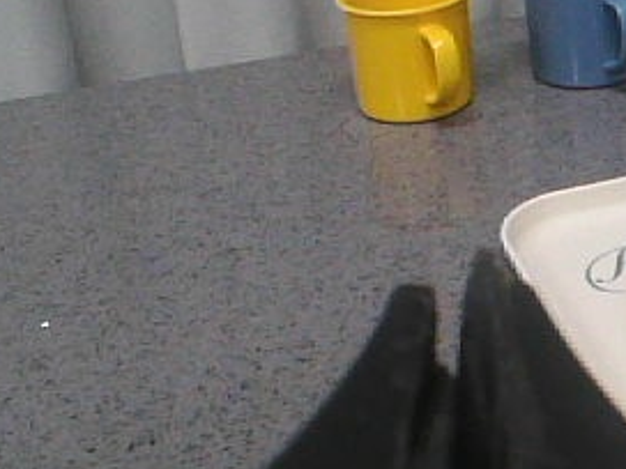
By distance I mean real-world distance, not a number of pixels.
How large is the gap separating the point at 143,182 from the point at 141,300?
4.83 inches

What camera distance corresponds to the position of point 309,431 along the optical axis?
0.092m

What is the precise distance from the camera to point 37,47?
2.417 feet

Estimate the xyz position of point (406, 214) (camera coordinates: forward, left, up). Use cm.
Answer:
(53.2, -4.3, 0.9)

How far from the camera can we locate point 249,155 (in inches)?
24.42

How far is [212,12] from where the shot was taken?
739 mm

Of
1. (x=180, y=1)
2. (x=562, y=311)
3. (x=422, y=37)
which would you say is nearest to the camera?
(x=562, y=311)

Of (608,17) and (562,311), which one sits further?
(608,17)

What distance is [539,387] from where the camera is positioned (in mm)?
94

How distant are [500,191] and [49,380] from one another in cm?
21.6

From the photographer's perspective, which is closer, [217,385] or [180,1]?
[217,385]

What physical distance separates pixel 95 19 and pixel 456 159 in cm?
29.7

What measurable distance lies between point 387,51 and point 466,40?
0.044 m

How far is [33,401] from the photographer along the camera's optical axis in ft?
1.473

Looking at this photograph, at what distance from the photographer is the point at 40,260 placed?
0.549 metres

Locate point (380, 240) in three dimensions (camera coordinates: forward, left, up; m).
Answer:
(0.516, -0.031, -0.003)

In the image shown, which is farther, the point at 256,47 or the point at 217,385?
the point at 256,47

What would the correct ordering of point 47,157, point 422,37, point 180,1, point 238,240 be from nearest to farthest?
point 238,240 < point 422,37 < point 47,157 < point 180,1

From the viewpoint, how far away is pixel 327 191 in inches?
22.30

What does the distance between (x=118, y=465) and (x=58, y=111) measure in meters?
0.365

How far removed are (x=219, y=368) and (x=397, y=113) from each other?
0.754 ft

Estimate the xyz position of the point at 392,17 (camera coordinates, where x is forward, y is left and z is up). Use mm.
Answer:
(592, -41, 115)

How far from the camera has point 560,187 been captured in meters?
0.532
